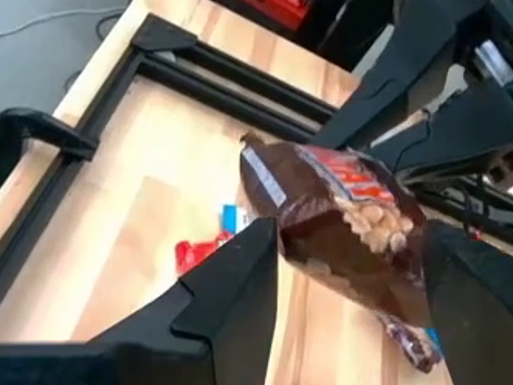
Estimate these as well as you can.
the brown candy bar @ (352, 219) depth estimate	0.11 m.
